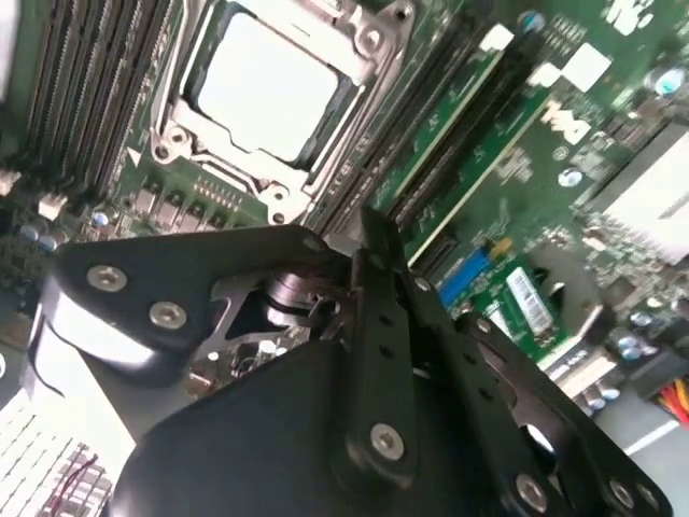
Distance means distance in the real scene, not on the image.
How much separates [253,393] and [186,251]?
1.44 inches

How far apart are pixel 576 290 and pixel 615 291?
83 millimetres

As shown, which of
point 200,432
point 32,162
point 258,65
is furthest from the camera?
point 32,162

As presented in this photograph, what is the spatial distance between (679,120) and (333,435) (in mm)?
180

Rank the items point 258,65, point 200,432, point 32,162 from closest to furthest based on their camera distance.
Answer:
point 200,432 < point 258,65 < point 32,162

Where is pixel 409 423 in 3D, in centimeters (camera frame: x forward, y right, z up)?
(7.0, 1.1, -2.8)

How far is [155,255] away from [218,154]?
9.7 cm

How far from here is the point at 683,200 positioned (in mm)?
164

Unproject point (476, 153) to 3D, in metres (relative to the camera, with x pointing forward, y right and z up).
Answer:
(0.161, 0.050, 0.038)

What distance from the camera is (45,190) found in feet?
0.585

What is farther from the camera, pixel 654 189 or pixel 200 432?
pixel 654 189

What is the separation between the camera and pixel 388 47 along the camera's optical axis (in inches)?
5.96

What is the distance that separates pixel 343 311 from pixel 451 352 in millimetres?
27

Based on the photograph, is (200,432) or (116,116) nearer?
(200,432)

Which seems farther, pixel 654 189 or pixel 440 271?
pixel 440 271

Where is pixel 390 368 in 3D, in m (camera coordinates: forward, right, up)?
(0.081, 0.009, -0.022)

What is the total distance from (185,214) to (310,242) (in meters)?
0.094

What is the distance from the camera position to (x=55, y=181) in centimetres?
18.1

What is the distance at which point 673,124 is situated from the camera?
16.0 centimetres

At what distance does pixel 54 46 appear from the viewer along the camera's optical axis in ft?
0.523

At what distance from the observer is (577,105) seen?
161 mm

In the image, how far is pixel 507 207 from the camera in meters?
0.184

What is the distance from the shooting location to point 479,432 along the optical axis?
0.245ft
